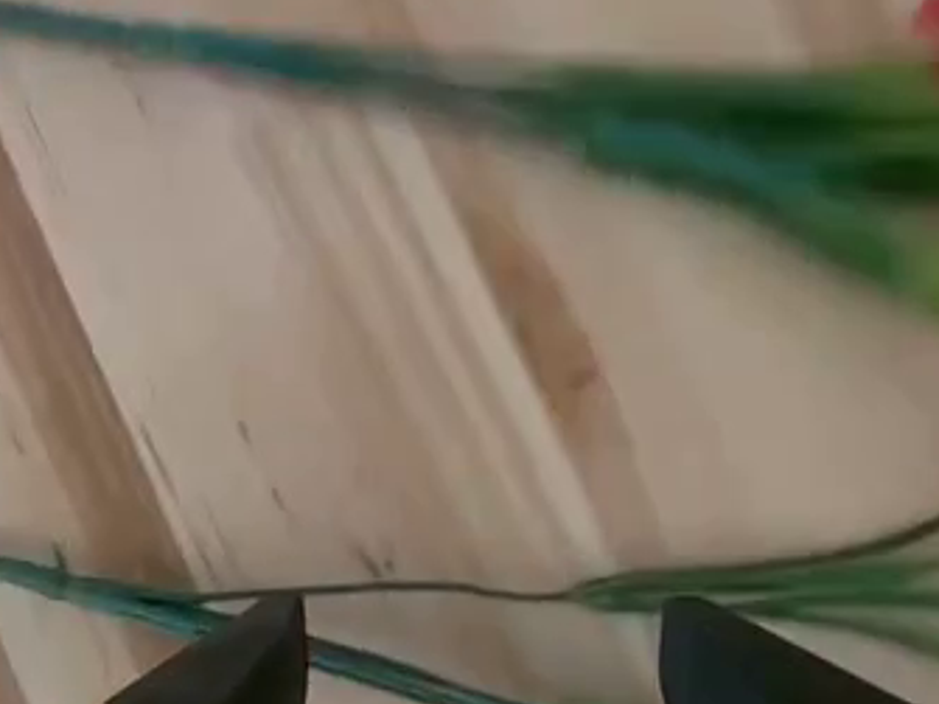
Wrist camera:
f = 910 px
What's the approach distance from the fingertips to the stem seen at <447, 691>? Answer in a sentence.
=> The stem seen at <447, 691> lies ahead of the gripper tips, along the gripper axis, by 73 mm.
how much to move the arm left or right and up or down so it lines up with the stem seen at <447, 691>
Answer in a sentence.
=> Relative to where the gripper currently aims, the stem seen at <447, 691> lies 3 mm left and 54 mm down.
